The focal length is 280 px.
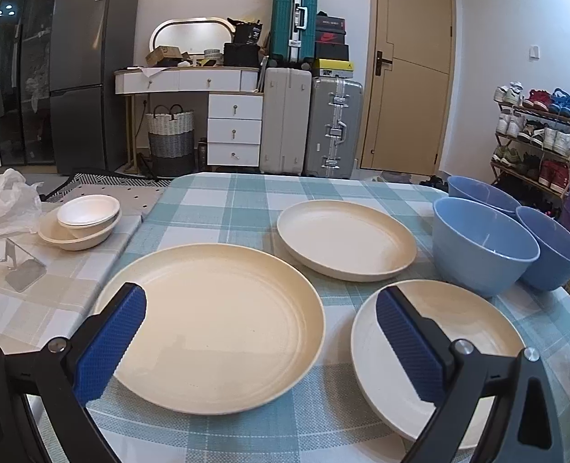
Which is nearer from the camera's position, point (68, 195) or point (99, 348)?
point (99, 348)

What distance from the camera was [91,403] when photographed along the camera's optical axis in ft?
0.45

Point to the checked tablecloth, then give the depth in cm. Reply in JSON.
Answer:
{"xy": [222, 203], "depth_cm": 46.7}

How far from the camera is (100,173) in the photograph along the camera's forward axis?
5.326ft

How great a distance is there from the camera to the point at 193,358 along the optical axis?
199 millimetres

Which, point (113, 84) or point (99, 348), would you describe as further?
point (113, 84)

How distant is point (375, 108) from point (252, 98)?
116.3 centimetres

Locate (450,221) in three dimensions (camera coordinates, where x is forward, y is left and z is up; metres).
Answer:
(0.352, -0.239, 0.009)

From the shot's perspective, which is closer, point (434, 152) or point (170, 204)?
point (170, 204)

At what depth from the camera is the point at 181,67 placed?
4.697 feet

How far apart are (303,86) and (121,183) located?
1.33 metres

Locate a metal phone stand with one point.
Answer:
[22,271]

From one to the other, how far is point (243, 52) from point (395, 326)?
1809 mm

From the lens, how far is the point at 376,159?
2391 millimetres

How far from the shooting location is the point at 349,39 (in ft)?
5.98

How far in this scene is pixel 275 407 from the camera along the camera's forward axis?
174 mm

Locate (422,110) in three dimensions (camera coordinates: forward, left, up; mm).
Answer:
(2197, -1309, 1076)

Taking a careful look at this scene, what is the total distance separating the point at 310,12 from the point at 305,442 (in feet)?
6.42

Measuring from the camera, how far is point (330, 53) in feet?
5.20
